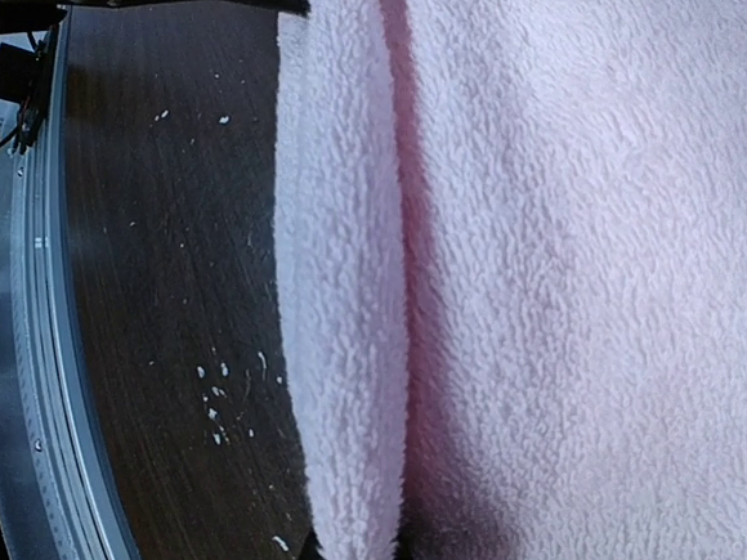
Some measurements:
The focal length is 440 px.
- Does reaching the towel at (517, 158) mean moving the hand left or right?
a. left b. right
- b
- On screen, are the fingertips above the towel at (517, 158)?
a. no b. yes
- a
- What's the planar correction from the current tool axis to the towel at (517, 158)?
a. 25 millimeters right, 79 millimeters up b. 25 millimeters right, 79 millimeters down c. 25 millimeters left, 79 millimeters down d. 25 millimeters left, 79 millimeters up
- a
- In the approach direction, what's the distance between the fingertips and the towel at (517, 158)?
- 6 millimeters
